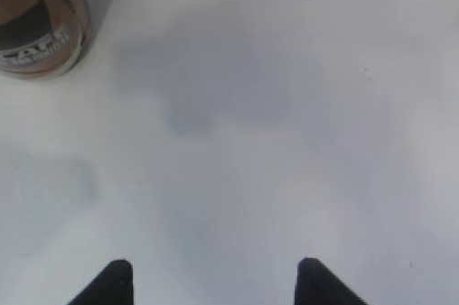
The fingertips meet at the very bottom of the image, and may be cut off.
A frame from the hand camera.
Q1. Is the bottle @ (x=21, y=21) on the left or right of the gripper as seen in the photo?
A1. The answer is left.

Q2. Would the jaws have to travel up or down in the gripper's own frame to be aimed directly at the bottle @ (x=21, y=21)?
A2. Go up.

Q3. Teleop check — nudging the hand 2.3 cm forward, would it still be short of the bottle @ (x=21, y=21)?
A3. Yep.

